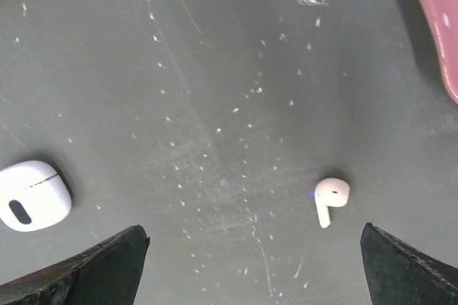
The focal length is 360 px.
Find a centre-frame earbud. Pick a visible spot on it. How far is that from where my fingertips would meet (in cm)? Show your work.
Where the fingertips would meet: pixel (253, 232), depth ≈ 14.9 cm
Centre-frame earbud: pixel (330, 197), depth ≈ 19.0 cm
Forward = object depth − fingertip depth = 19.0 − 14.9 = 4.1 cm
Right of the fingertips ≈ 3.9 cm
Down from the fingertips ≈ -1.3 cm
Distance = √(forward² + right² + down²) = √(4.1² + 3.9² + (-1.3)²) = 5.8 cm
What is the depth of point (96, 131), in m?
0.22
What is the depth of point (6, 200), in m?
0.23
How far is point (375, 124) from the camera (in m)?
0.18
